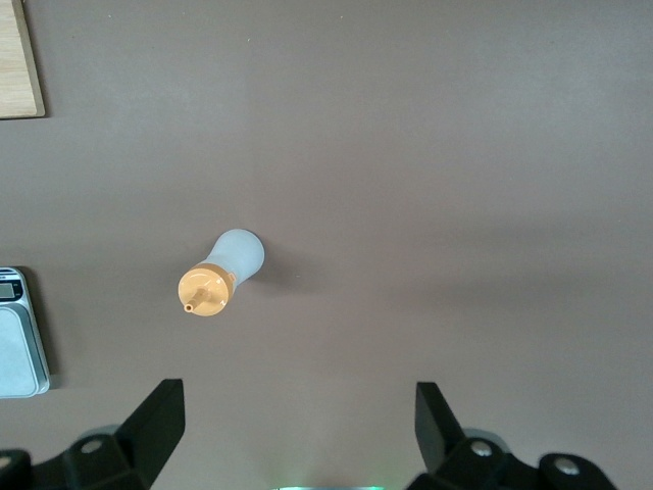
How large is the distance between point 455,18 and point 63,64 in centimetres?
49.9

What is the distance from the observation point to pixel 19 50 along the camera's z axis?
49.1 centimetres

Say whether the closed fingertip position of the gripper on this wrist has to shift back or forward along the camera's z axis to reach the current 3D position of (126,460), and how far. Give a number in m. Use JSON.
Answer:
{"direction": "back", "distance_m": 0.055}

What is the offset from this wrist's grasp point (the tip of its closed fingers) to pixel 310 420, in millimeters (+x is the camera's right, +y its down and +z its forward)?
(-18, 216, 462)

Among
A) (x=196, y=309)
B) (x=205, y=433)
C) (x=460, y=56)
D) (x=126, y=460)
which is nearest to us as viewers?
(x=126, y=460)

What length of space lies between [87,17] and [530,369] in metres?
0.776

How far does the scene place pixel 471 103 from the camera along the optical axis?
502 millimetres

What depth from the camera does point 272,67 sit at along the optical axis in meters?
0.498

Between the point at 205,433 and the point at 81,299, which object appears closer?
the point at 81,299

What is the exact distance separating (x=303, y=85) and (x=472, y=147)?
0.234 meters

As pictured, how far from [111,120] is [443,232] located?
0.470m

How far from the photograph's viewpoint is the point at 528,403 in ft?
1.998

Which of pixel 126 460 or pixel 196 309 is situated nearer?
pixel 126 460

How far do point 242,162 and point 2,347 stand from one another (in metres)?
0.443

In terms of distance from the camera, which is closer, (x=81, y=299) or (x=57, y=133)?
(x=57, y=133)

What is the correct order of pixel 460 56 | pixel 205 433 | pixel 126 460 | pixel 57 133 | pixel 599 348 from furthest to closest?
pixel 205 433
pixel 599 348
pixel 57 133
pixel 460 56
pixel 126 460

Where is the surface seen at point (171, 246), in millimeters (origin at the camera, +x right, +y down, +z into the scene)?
(-223, 0, 560)

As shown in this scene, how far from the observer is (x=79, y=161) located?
21.00 inches

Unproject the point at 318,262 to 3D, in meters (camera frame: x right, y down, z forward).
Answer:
(-0.014, 0.023, 0.560)

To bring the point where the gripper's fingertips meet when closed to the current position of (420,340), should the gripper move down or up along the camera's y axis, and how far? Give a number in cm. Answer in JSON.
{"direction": "down", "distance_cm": 8.0}

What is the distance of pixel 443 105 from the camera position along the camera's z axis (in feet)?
1.652

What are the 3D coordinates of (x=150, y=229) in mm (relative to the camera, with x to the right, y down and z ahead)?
(-252, -25, 555)

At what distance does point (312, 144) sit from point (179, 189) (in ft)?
0.634

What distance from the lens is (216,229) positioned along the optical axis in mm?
552

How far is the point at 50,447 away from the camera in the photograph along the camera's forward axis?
65.3 cm

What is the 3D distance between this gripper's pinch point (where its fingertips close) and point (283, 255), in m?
0.402

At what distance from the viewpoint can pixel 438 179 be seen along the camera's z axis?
1.729ft
